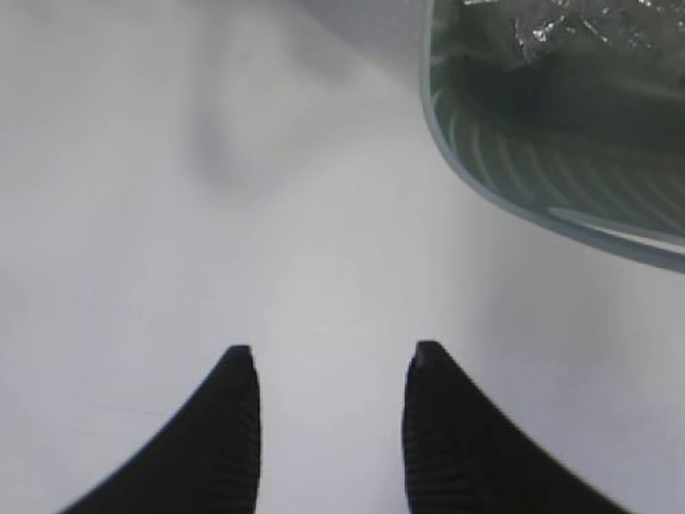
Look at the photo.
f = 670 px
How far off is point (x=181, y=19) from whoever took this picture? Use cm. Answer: 23.8 cm
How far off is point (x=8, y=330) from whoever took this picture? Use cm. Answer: 27.0 cm
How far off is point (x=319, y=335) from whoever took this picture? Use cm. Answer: 26.5 cm
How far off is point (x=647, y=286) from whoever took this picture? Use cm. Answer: 25.3 cm
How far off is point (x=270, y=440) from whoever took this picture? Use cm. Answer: 27.6 cm
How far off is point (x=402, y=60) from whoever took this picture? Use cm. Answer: 23.8 cm
